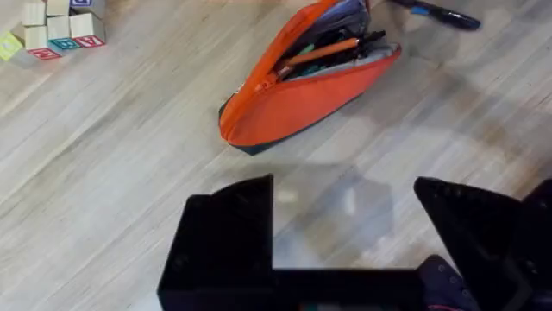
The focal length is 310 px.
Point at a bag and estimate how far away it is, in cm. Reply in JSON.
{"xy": [301, 91], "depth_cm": 34.0}
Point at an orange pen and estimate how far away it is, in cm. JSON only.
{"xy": [323, 50], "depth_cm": 37.7}
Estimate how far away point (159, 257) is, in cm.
40.6
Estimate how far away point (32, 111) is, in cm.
42.7
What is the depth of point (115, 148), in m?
0.420
